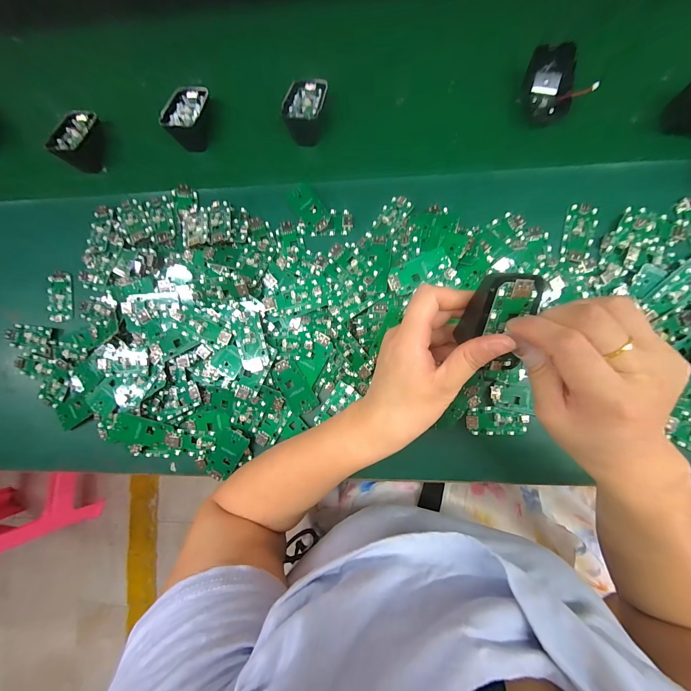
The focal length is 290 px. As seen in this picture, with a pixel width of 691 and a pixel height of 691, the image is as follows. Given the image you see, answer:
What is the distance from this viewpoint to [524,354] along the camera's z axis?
192 millimetres

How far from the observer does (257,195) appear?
15.02 inches

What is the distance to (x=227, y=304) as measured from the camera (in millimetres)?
324

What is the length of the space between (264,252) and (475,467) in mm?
338

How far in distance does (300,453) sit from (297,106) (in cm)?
37.8

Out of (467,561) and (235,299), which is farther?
(235,299)

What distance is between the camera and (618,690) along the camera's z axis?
0.460 ft

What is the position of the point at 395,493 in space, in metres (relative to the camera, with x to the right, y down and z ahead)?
(0.060, 0.176, 0.350)

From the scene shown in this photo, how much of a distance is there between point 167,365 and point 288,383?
5.37 inches

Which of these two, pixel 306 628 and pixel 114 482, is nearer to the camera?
pixel 306 628

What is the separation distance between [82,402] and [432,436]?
410mm

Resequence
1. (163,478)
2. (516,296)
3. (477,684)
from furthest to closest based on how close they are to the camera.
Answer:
(163,478)
(516,296)
(477,684)

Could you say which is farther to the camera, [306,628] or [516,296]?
[516,296]

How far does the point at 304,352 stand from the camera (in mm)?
326

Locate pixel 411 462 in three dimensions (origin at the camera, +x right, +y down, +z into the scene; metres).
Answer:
(0.072, 0.127, 0.320)

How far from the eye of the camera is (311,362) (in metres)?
0.326

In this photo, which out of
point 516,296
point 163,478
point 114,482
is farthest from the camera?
point 114,482

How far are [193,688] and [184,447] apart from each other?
0.236 m

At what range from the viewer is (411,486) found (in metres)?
0.345

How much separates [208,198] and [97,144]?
0.172 metres

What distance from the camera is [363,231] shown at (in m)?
0.346

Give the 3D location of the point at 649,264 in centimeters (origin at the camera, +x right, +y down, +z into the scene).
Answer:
(31.9, -8.5, 30.9)

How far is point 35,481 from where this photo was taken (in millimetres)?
1142
